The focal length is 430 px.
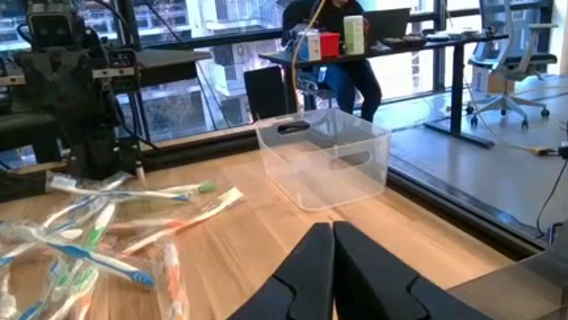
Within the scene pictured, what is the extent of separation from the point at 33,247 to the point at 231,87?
353.0cm

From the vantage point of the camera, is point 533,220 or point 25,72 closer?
point 25,72

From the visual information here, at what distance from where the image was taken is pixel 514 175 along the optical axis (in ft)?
8.479

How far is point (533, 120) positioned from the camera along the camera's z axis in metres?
3.524

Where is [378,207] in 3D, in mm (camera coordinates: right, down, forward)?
(119, 60, 528)

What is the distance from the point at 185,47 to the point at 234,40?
1.407 feet

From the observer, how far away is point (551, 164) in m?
2.668

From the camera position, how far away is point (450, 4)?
14.310 ft

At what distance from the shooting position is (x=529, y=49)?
3300mm

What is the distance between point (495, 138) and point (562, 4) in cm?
258.7

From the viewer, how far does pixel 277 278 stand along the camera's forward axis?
0.073 m

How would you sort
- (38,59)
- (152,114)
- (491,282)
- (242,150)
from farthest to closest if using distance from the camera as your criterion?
1. (152,114)
2. (242,150)
3. (38,59)
4. (491,282)

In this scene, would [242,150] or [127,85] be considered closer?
[127,85]

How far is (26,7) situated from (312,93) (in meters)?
3.218

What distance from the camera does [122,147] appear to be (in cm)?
73.3

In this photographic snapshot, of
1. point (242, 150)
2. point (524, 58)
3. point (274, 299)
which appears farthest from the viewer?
point (524, 58)

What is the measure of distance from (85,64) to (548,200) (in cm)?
241.6

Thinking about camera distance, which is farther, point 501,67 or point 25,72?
point 501,67

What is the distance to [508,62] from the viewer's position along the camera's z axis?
340.3 cm

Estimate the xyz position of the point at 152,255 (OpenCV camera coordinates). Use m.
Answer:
(-0.145, 0.106, 0.473)

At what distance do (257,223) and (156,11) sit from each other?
3.457 meters

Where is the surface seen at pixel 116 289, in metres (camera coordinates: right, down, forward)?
(-0.164, 0.127, 0.417)

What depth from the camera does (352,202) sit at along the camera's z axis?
0.548m
